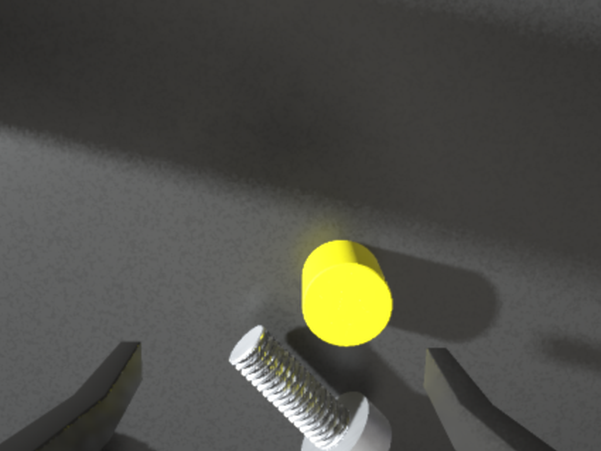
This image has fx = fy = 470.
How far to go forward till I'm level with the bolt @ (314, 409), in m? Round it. 0.06 metres
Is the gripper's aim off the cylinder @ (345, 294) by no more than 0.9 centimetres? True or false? false
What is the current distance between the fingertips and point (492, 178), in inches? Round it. 5 inches
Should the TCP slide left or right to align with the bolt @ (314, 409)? right
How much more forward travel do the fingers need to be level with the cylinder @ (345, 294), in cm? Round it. 5 centimetres
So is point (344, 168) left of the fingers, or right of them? right
